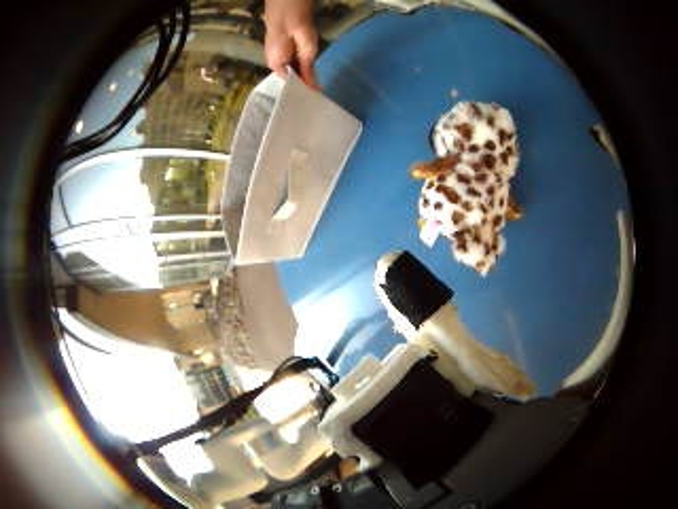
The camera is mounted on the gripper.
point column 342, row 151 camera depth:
25.6 cm
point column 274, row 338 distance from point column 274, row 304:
72.2 cm
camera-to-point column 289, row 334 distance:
208.5 cm
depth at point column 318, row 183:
28.1 cm
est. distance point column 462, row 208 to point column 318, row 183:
23.7 cm
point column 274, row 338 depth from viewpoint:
246.8 cm
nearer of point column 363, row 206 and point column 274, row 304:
Point column 363, row 206
